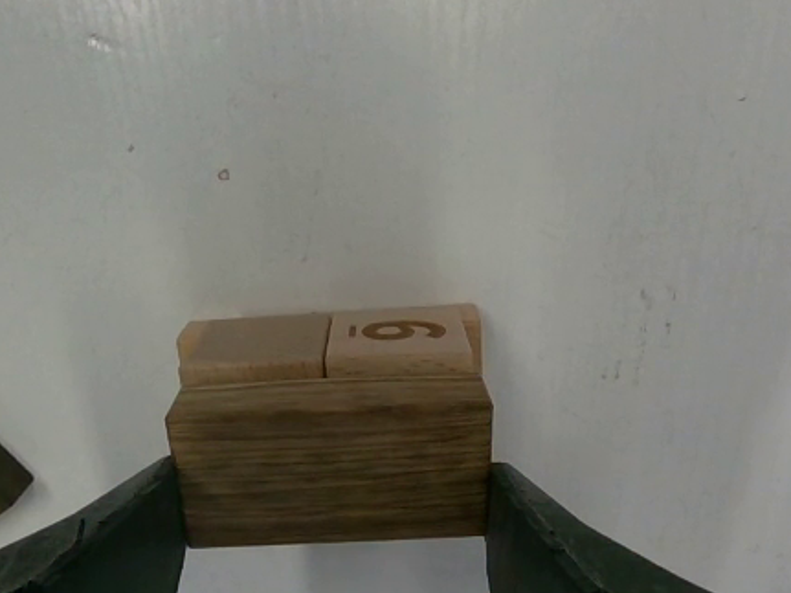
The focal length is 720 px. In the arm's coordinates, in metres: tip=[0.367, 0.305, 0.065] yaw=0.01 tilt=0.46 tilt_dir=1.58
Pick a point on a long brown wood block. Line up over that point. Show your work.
Long brown wood block: at (316, 461)
Spot straight below the gripper: (336, 475)
Error right in the picture ≈ -0.003 m
Error up in the picture ≈ 0.009 m
Picture right, in the arm's axes = (cos(yaw), sin(yaw)) = (cos(0.01), sin(0.01)) = (1.000, 0.010)
Picture up, in the arm's axes = (-sin(yaw), cos(yaw)) = (-0.010, 1.000)
Move = error right · picture right + error up · picture up = -0.003 · (1.000, 0.010) + 0.009 · (-0.010, 1.000) = (-0.003, 0.009) m
Goal = tip + move = (0.367, 0.305) + (-0.003, 0.009) = (0.364, 0.314) m
Distance to move = √((-0.003)² + 0.009²) = 0.009 m
Already lined up (within 0.02 m)? 0.009 < 0.02, so yes
